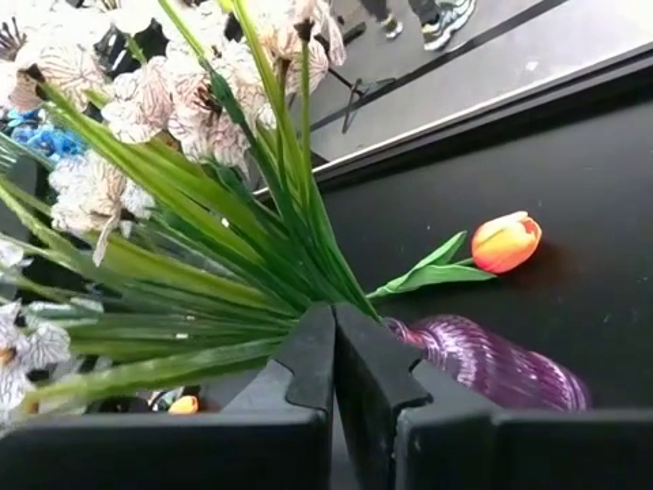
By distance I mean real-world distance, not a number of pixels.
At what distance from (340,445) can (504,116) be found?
300mm

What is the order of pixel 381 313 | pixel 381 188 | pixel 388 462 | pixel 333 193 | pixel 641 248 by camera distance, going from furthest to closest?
pixel 333 193
pixel 381 188
pixel 381 313
pixel 641 248
pixel 388 462

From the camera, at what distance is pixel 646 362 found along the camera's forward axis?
23.6 cm

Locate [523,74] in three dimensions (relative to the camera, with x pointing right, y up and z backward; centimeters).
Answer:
(69.1, 60.3, -159.8)

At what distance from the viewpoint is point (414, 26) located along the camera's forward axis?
2369 mm

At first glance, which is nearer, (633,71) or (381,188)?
(633,71)

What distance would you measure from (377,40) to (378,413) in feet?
9.528

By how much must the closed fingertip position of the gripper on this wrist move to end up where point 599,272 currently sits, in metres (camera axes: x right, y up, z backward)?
(0.159, 0.002, -0.164)

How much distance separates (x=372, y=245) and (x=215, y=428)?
42.4 cm

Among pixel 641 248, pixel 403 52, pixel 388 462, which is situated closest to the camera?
pixel 388 462

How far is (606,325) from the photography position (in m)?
0.258

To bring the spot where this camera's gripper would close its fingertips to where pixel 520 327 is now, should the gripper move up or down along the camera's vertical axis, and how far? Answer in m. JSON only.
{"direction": "down", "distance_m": 0.035}

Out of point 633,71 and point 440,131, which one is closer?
point 633,71

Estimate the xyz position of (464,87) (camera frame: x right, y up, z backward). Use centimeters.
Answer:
(55.8, 63.9, -183.0)

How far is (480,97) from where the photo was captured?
1.716m

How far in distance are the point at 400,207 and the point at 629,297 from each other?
0.725 feet

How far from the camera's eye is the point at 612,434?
0.118 feet

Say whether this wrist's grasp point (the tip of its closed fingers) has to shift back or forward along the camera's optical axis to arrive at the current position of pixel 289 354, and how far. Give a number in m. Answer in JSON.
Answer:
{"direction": "back", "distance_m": 0.033}

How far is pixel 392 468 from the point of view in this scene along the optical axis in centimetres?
6.2

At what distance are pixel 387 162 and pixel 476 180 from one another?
12.1cm

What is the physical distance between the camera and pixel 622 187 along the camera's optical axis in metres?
0.285

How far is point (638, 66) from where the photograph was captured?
0.297 m

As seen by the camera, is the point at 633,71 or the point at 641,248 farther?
the point at 633,71

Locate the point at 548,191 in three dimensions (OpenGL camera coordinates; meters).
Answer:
(0.158, 0.038, -0.324)

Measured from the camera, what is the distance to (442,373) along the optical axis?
71 mm

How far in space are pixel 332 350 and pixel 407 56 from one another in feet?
8.078

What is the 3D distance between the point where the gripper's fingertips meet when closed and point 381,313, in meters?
0.297
